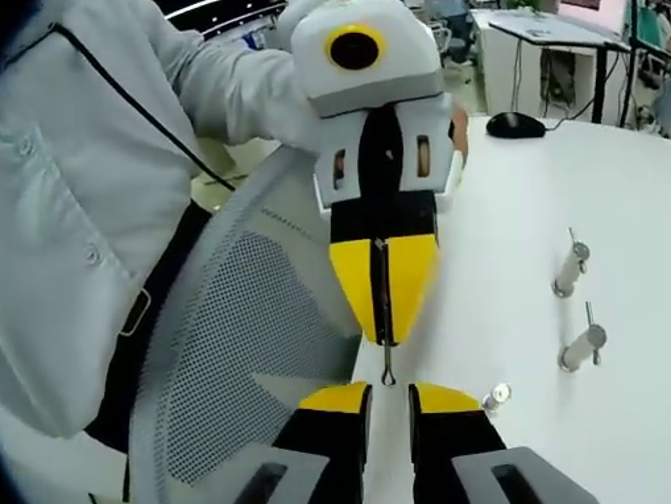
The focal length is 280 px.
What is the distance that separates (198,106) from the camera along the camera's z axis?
0.842 feet

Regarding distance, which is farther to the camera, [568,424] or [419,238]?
[568,424]

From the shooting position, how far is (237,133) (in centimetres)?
28.1

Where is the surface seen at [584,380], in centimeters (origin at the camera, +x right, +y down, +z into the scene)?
(21.4, 11.4, 15.2)

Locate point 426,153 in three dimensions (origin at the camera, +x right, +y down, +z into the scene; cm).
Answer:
(4.5, -5.0, 13.0)

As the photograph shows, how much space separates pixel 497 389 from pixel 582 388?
11.0 cm

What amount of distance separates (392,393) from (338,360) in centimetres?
10.4

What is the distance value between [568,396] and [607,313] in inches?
3.84

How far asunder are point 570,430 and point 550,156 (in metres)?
0.39

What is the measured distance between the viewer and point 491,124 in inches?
15.38

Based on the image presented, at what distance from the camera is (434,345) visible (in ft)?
0.79

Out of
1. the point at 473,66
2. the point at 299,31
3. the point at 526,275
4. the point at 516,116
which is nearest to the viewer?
the point at 299,31

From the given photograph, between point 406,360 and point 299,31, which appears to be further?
point 406,360

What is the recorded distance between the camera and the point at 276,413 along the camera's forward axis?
0.24 metres

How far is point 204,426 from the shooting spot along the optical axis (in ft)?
0.61

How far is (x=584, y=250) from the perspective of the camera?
0.17 meters

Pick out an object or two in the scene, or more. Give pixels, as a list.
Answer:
- thin grey wire cotter pin [389,371]

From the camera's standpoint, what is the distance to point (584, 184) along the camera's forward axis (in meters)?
0.27
